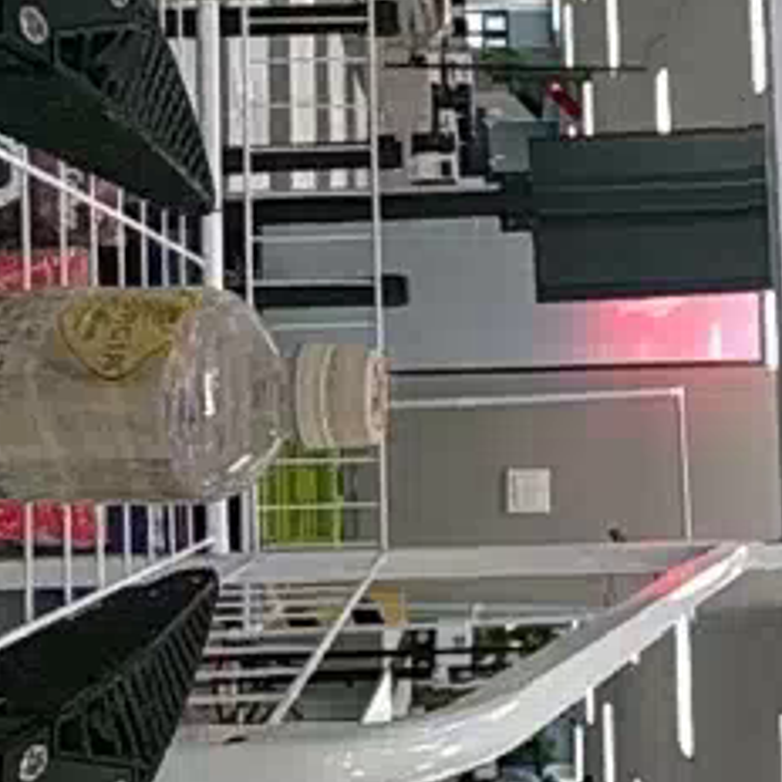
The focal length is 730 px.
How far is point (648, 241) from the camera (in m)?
1.40
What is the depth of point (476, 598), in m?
2.00
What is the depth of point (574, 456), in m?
2.06
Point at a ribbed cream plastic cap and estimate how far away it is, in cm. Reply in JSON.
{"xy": [342, 372], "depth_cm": 20.4}
